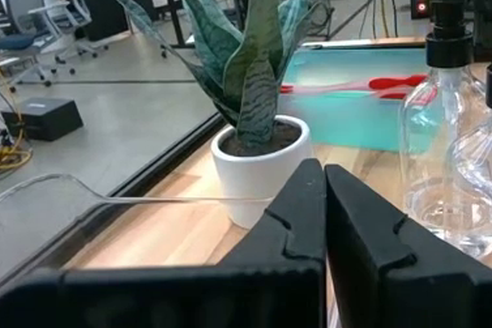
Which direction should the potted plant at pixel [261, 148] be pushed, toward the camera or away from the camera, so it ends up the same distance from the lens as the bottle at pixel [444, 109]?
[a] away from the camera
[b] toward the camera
b
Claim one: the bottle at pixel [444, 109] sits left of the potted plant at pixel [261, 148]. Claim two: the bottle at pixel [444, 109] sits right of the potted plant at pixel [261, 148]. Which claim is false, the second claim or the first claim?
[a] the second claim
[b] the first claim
b
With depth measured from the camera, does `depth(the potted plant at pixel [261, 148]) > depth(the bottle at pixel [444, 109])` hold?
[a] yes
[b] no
a
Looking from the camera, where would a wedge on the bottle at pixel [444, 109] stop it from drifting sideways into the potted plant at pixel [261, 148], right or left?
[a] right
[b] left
b
